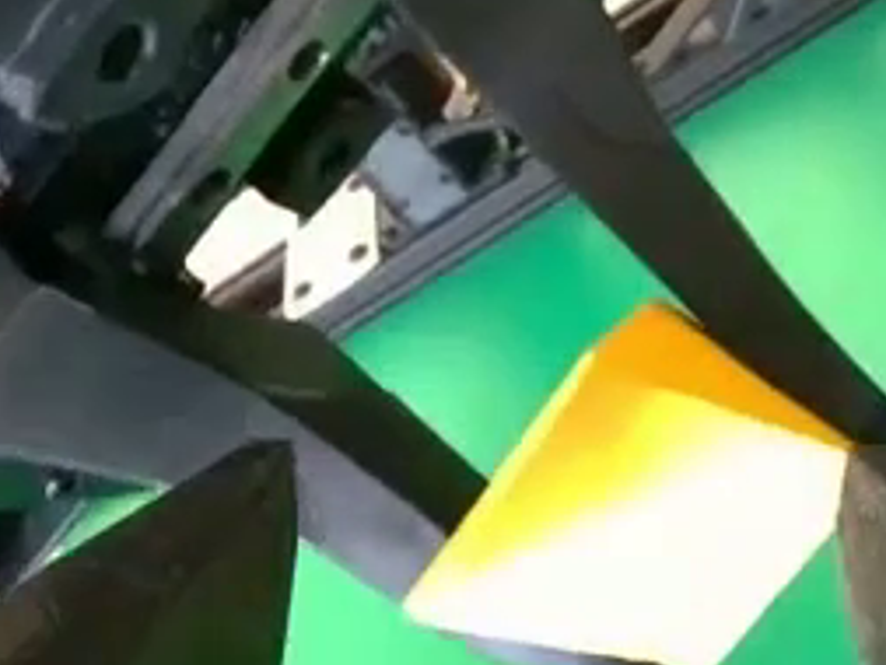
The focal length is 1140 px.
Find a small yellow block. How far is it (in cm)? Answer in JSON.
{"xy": [649, 523], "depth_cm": 11.0}
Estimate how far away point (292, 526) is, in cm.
10.0
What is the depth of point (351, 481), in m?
0.119
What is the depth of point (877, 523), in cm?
9.6
